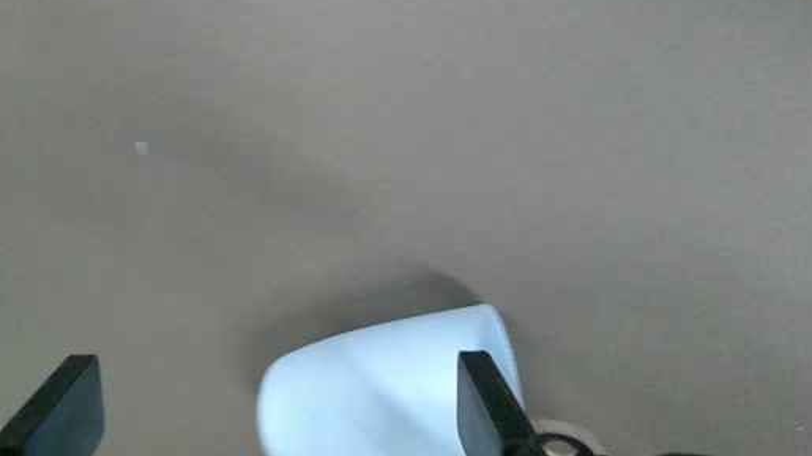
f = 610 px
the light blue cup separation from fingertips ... 6 inches.
